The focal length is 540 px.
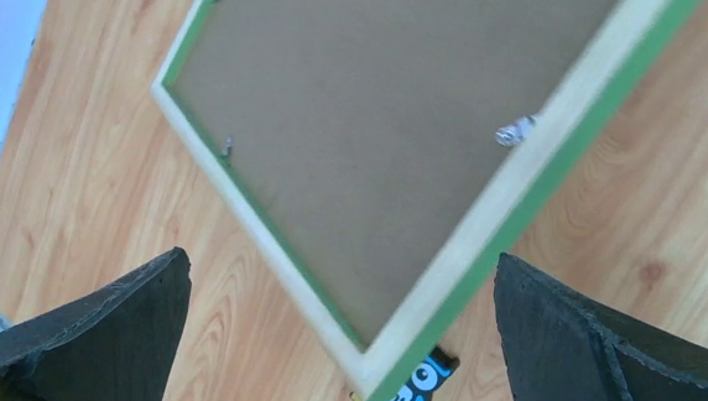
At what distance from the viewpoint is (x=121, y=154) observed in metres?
0.489

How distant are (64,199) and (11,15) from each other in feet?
0.649

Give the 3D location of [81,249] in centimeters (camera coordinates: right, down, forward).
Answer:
(-26.6, 4.7, 51.4)

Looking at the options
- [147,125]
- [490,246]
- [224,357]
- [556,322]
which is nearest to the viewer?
[556,322]

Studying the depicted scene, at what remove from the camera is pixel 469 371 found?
0.355 meters

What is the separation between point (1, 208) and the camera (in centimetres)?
56.7

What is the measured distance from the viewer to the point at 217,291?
17.48 inches

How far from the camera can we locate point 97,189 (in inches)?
19.82

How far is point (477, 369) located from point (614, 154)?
161 mm

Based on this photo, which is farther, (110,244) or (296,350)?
(110,244)

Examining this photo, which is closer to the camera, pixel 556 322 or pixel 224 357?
pixel 556 322

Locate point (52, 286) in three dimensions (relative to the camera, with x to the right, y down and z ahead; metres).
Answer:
(-0.305, 0.087, 0.532)

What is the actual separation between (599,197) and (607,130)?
40 mm

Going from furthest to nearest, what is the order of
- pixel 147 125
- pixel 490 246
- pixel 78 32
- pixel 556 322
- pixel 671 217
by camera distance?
pixel 78 32, pixel 147 125, pixel 671 217, pixel 490 246, pixel 556 322

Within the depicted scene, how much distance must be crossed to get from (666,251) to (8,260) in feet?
1.994

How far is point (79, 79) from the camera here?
514mm

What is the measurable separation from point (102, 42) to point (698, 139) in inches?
19.29

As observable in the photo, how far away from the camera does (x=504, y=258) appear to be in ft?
0.465

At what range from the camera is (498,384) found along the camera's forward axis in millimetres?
347

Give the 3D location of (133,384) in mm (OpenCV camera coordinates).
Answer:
(-45, 37, 108)

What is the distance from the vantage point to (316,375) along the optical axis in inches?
15.92
